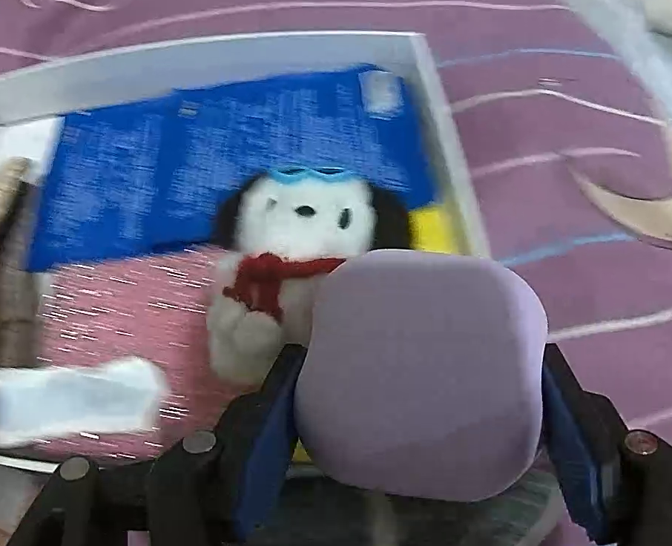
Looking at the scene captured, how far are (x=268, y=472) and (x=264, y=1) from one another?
24.6 cm

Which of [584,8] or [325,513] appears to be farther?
[584,8]

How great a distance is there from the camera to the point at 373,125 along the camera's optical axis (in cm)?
19.9

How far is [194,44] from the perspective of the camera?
0.199 meters

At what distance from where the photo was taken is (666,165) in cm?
19.0

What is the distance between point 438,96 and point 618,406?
0.488 ft

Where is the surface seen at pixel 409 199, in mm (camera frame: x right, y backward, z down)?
(29, -177, -29)

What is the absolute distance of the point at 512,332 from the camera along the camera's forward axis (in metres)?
0.096

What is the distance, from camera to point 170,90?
22.0 centimetres

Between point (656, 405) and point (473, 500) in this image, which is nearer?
point (473, 500)

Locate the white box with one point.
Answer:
[446, 115]

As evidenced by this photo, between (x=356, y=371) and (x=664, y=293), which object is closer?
(x=356, y=371)

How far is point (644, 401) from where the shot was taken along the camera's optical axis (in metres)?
0.139

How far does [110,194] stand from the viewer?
19.4 cm

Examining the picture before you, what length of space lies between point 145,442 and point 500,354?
0.378ft

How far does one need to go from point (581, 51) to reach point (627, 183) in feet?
0.312

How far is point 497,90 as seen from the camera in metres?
0.205

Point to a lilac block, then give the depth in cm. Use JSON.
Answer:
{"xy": [420, 378], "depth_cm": 9.8}

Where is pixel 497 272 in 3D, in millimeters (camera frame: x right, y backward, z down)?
(37, -102, 0)

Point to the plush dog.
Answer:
(305, 241)
